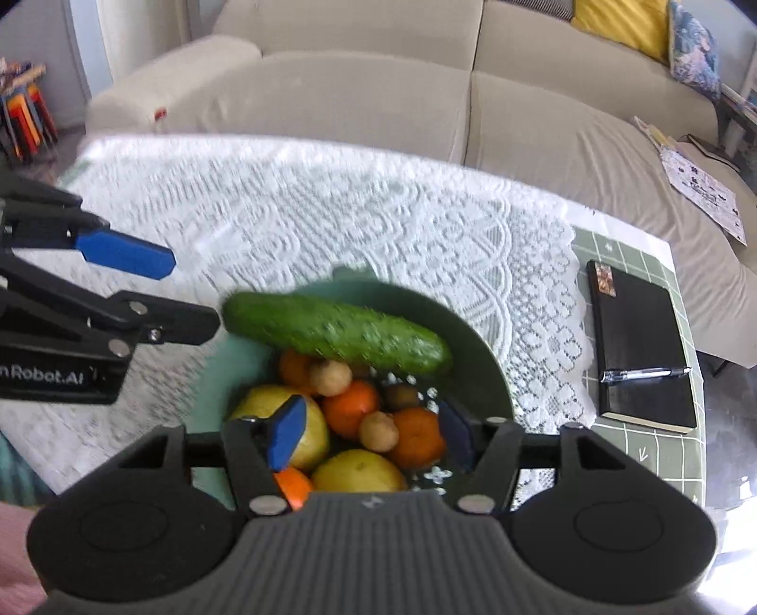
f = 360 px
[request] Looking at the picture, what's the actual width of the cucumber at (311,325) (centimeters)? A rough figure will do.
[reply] Roughly 4 cm.
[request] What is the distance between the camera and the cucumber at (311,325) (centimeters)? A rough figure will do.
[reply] 21 cm from the camera.
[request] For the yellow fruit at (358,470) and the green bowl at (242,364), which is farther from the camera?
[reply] It would be the green bowl.
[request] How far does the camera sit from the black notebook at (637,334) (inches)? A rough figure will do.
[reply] About 13 in.
